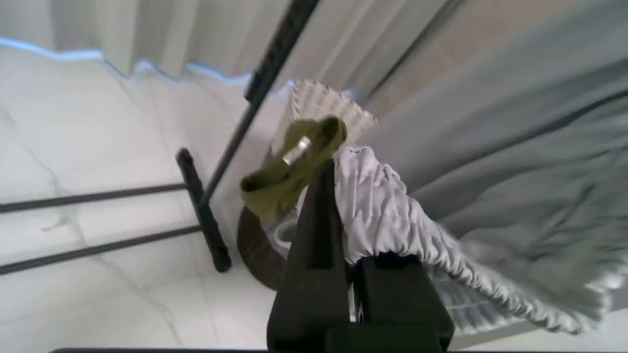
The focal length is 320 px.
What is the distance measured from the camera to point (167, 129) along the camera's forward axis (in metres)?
1.041

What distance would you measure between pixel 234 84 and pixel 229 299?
2.865ft

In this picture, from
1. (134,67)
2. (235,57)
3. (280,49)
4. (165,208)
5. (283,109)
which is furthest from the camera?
(283,109)

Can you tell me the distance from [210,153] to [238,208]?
8.83 inches

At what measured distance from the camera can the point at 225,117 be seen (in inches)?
47.57

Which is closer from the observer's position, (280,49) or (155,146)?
(280,49)

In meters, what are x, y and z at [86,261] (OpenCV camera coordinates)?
(-0.516, 0.190, 0.719)

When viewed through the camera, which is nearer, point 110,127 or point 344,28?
point 110,127

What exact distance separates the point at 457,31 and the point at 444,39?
53mm

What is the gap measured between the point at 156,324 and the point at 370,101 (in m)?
1.263

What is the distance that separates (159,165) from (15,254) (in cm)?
39.1

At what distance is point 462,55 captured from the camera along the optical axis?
1239mm

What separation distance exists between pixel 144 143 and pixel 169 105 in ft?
0.654

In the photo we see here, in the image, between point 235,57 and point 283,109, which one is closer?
point 235,57

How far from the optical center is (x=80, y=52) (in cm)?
101.2

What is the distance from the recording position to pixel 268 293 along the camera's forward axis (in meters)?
0.905

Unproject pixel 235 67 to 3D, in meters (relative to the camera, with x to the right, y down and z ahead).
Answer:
(-0.312, -0.448, 1.287)

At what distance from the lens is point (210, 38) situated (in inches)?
45.46

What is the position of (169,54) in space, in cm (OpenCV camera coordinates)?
(-50.0, -42.9, 109.9)

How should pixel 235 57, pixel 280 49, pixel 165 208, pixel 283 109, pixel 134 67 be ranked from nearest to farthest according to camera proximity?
pixel 280 49
pixel 165 208
pixel 134 67
pixel 235 57
pixel 283 109

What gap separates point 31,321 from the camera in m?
0.617

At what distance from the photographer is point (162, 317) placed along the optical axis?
73.6 centimetres

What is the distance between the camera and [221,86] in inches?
50.72
